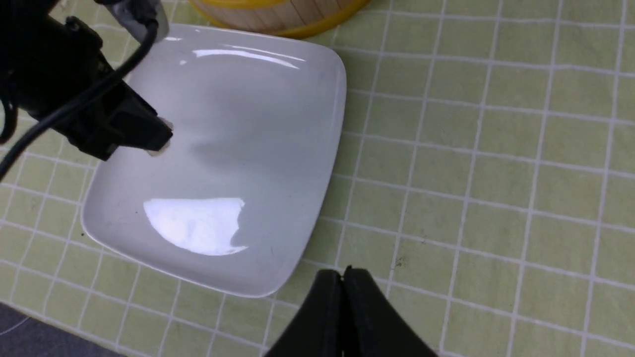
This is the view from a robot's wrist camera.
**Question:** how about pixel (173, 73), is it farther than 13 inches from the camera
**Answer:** yes

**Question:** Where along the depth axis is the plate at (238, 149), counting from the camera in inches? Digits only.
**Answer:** 16.7

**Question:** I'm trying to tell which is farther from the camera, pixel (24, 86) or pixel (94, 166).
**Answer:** pixel (94, 166)

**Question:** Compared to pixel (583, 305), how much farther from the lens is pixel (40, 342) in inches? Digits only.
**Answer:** 36.8

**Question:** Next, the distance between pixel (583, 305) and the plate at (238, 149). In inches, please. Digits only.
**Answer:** 12.2

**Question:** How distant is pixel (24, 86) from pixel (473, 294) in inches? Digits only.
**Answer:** 13.0

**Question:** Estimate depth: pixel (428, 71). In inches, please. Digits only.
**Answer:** 15.4

